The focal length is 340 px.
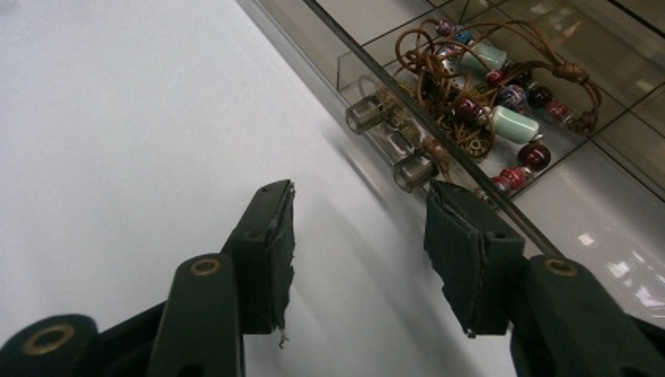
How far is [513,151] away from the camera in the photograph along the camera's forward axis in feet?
0.385

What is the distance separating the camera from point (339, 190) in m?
0.118

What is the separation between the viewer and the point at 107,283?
0.103 metres

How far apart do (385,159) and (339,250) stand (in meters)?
0.033

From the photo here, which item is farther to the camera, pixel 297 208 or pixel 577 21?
pixel 577 21

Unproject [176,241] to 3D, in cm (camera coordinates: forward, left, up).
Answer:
(10.9, 5.0, -1.7)

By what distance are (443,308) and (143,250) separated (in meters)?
0.095

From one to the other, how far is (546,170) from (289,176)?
9.2 cm

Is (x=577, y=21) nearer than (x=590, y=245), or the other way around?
(x=590, y=245)

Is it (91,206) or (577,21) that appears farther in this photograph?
(577,21)

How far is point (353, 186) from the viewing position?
0.119 meters

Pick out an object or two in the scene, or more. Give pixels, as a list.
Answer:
- beaded bracelet (490,87)

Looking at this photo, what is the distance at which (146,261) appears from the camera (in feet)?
0.349

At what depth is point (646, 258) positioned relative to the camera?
0.112 metres

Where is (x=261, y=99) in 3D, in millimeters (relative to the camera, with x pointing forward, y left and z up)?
(134, 28, 35)

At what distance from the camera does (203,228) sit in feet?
0.365

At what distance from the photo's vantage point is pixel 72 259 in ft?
0.348
